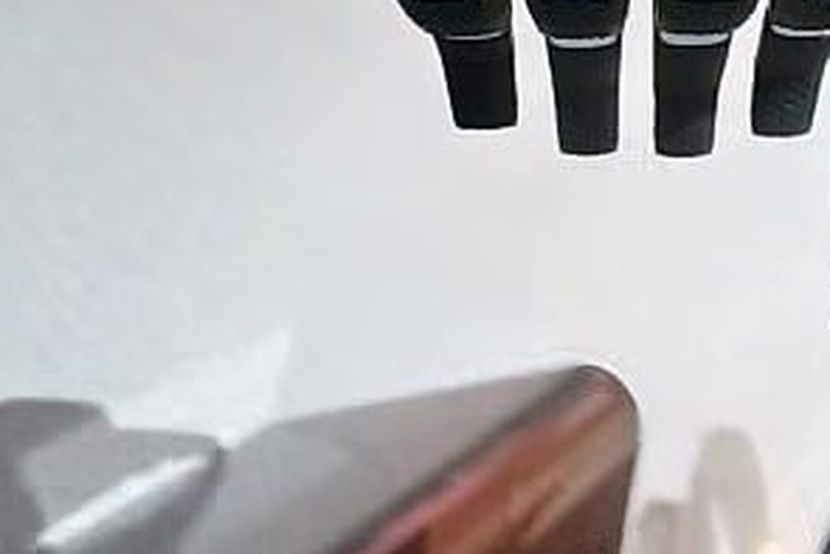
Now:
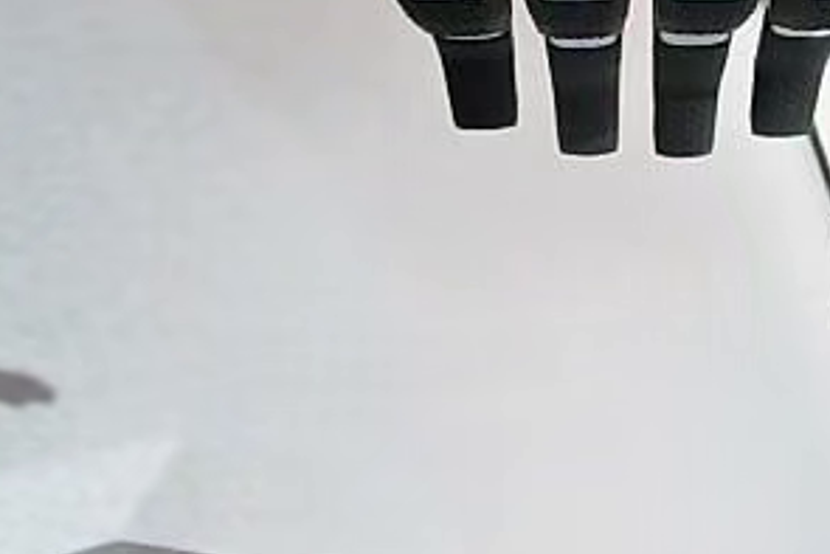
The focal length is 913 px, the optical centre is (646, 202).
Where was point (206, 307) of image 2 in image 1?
[271, 207]
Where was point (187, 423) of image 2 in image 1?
[292, 312]
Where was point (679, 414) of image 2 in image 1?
[747, 195]
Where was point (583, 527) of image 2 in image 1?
[684, 317]
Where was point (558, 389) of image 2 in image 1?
[623, 200]
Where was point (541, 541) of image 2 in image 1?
[648, 338]
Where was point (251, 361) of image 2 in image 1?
[330, 244]
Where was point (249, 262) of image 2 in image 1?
[295, 157]
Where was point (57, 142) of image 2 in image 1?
[77, 89]
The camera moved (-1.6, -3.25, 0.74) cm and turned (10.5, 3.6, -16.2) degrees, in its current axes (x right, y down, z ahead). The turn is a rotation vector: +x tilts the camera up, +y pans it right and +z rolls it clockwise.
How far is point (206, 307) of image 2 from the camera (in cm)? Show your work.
In image 1: (271, 207)
Lens distortion: small
With the camera's turn undone = (271, 207) rotated by (-10.5, -3.6, 16.2) degrees = (190, 259)
Parallax in y = 259 - 307 = -48 px
Pixels from centre = 259 - 202 = 57 px
Depth = (focal length * move down - pixels from centre * move ahead) / parallax = (913 * (-3.25) - 57 * 0.74) / (-48) = (-2967.25 - 42.18) / (-48) = -3009.43 / (-48) = 62.7 cm
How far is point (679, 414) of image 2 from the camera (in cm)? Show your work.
In image 1: (747, 195)
Lens distortion: small
With the camera's turn undone = (747, 195) rotated by (-10.5, -3.6, 16.2) degrees = (665, 382)
Parallax in y = 382 - 414 = -32 px
Pixels from centre = 382 - 202 = 180 px
Depth = (focal length * move down - pixels from centre * move ahead) / parallax = (913 * (-3.25) - 180 * 0.74) / (-32) = (-2967.25 - 133.2) / (-32) = -3100.45 / (-32) = 96.9 cm
